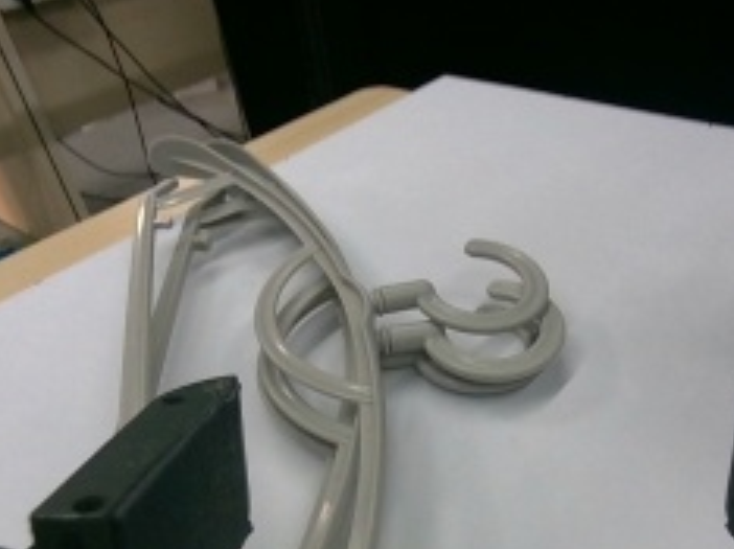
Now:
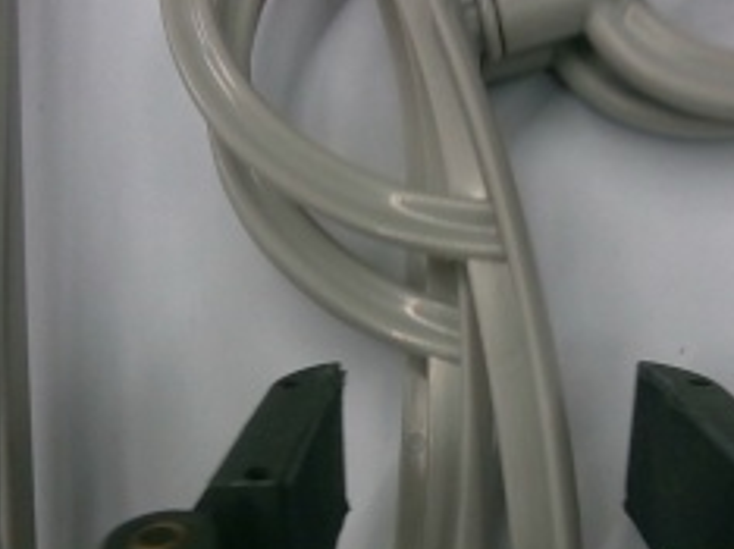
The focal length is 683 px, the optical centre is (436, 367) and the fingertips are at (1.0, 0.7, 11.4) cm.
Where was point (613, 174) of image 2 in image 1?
[435, 407]
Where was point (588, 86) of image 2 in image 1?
[428, 371]
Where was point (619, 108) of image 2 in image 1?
[440, 380]
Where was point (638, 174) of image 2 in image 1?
[446, 408]
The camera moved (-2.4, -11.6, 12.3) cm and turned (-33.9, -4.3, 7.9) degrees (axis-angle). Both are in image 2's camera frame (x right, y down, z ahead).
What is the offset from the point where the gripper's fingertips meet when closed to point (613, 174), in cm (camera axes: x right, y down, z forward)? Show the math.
In image 1: (435, 407)
Lens distortion: small
With the camera's turn undone = (435, 407) rotated by (33.9, 4.3, -7.9) degrees = (466, -40)
Parallax in y = -40 - 174 = -214 px
Pixels from centre = -40 - 367 = -407 px
Depth = (focal length · move down - pixels from centre · move ahead) / parallax = (683 · (-11.6) - (-407) · 12.3) / (-214) = (-7922.8 - (-5006.1)) / (-214) = -2916.7 / (-214) = 13.6 cm
Right of the camera = (x - centre x) · depth / focal length = (613 - 436) · 13.6 / 683 = 3.5 cm
Down from the camera = (y - centre y) · depth / focal length = (174 - 367) · 13.6 / 683 = -3.8 cm
From the fingertips = (right, down, depth) - fingertips = (3.5, -3.8, 13.6) - (1.0, 0.7, 11.4) = (2.5, -4.5, 2.2) cm
Between the fingers? no
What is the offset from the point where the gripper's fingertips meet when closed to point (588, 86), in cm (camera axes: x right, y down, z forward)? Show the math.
In image 1: (428, 371)
Lens distortion: small
With the camera's turn undone = (428, 371) rotated by (33.9, 4.3, -7.9) degrees = (453, -88)
Parallax in y = -88 - 86 = -174 px
Pixels from centre = -88 - 367 = -455 px
Depth = (focal length · move down - pixels from centre · move ahead) / parallax = (683 · (-11.6) - (-455) · 12.3) / (-174) = (-7922.8 - (-5596.5)) / (-174) = -2326.3 / (-174) = 13.4 cm
Right of the camera = (x - centre x) · depth / focal length = (588 - 436) · 13.4 / 683 = 3.0 cm
Down from the camera = (y - centre y) · depth / focal length = (86 - 367) · 13.4 / 683 = -5.5 cm
From the fingertips = (right, down, depth) - fingertips = (3.0, -5.5, 13.4) - (1.0, 0.7, 11.4) = (2.0, -6.2, 2.0) cm
Between the fingers? no
